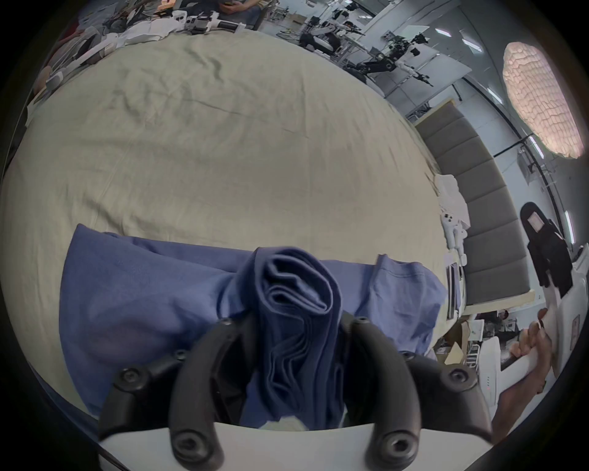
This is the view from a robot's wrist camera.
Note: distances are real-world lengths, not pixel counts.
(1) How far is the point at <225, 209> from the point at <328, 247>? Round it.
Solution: 0.11 m.
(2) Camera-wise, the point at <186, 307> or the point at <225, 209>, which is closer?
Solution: The point at <186, 307>.
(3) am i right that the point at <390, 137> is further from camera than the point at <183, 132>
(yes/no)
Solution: Yes.
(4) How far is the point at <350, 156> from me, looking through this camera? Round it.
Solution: 0.27 m.
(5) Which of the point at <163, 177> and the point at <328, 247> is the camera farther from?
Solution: The point at <328, 247>.
